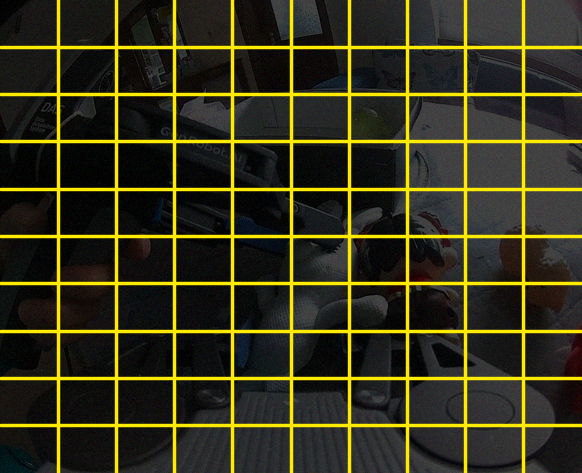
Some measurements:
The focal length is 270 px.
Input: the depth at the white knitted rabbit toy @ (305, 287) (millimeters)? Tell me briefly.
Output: About 137 mm.
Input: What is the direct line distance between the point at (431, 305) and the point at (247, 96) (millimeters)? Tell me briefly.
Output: They're about 2797 mm apart.
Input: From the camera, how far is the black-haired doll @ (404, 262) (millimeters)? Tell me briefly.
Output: That's 147 mm.
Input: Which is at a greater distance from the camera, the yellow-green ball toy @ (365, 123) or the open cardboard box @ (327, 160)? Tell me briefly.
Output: The yellow-green ball toy is further.
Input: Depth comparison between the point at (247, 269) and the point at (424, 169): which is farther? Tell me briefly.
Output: The point at (424, 169) is the farther one.
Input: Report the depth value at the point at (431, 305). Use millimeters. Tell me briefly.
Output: Depth: 123 mm.
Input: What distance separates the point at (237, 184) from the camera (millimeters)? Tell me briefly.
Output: Roughly 104 mm.
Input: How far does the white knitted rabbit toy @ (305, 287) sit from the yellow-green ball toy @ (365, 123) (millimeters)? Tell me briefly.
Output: Somewhere around 259 mm.
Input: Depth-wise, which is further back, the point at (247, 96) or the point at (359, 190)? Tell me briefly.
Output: The point at (247, 96) is more distant.
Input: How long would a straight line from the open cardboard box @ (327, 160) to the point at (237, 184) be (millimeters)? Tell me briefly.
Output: 141 mm
